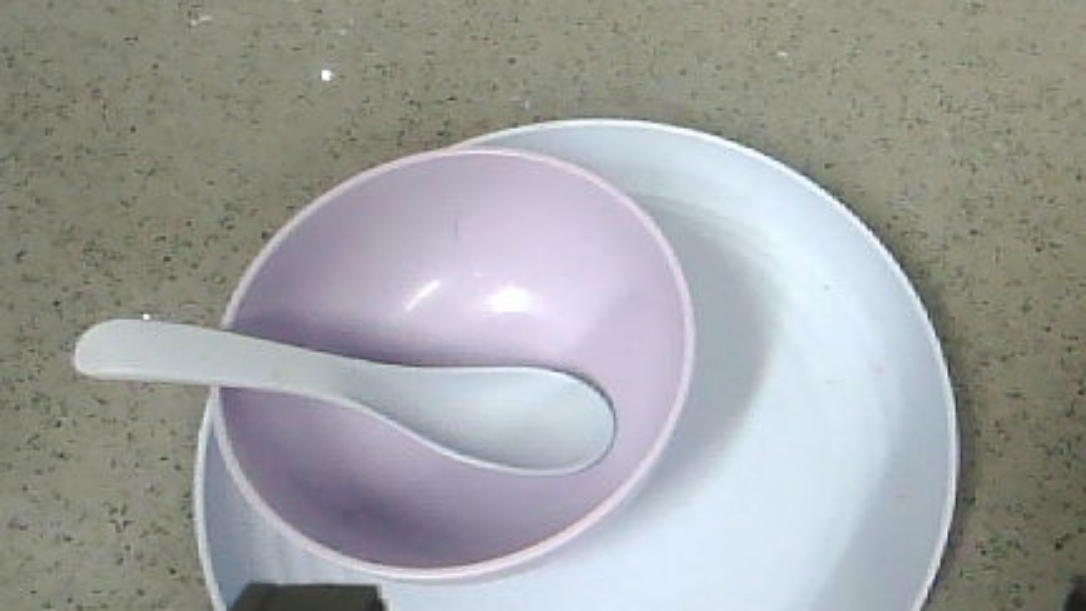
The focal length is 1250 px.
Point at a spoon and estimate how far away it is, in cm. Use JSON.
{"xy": [526, 421], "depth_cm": 38.9}
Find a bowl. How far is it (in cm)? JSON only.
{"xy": [448, 257], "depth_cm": 39.7}
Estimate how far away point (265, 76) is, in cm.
47.3
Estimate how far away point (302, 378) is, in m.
0.35
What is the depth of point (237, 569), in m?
0.36
